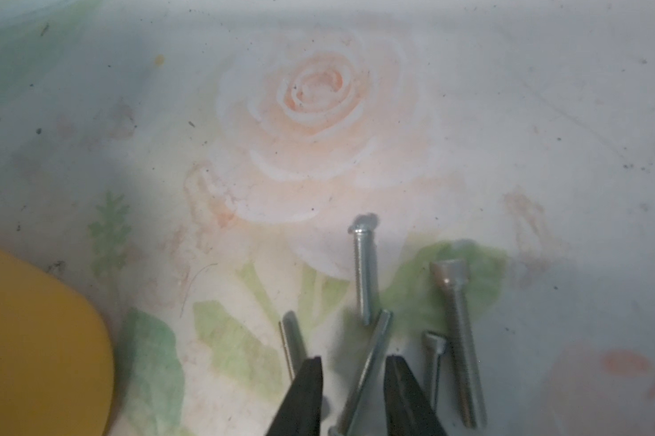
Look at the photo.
Please find the distance between the screws @ (365, 272) and the gripper's fingertips. Report lengths in millimeters.
Answer:
about 31 mm
